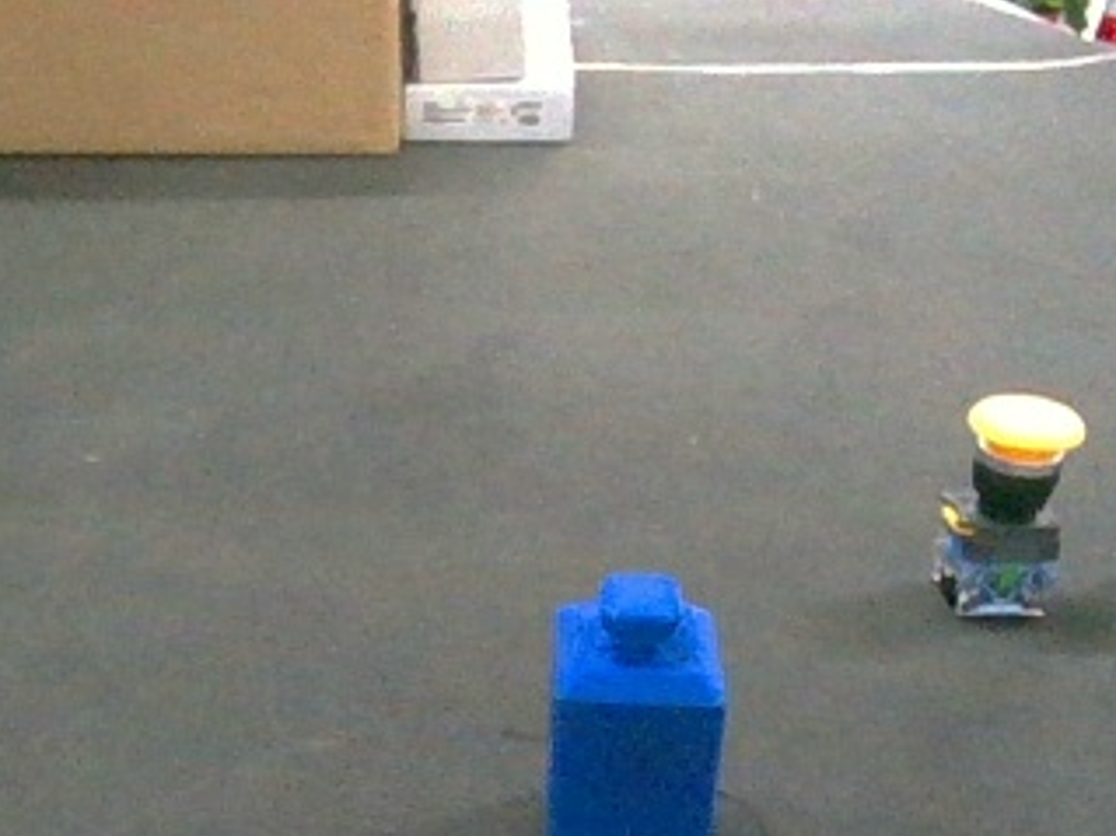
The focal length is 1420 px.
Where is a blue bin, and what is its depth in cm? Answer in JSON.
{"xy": [641, 697], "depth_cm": 37.5}
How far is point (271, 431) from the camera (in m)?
0.696
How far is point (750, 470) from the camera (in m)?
0.646
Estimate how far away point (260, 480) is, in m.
0.649
